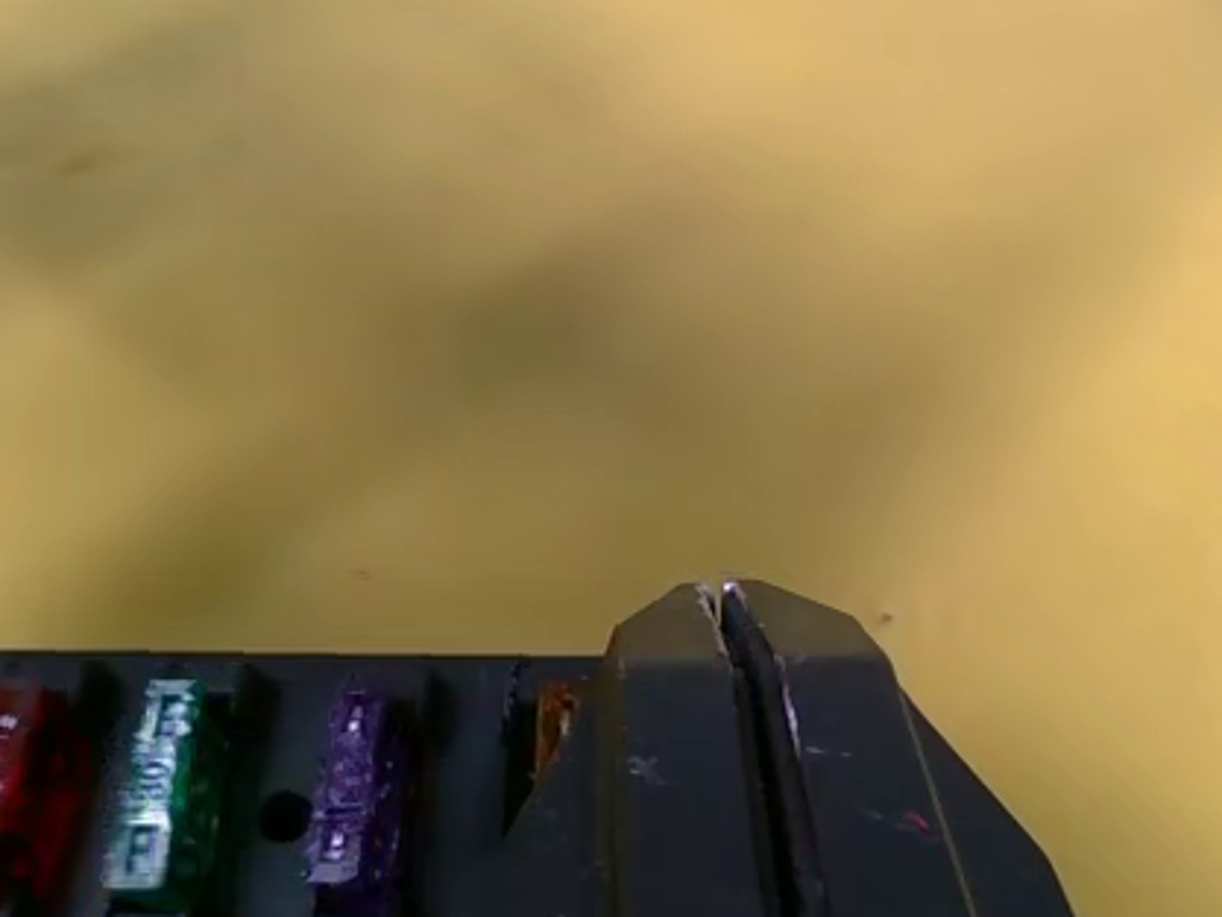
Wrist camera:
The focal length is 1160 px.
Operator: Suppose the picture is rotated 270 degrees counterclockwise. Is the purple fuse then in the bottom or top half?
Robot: top
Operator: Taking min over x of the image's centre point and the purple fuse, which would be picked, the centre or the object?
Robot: the object
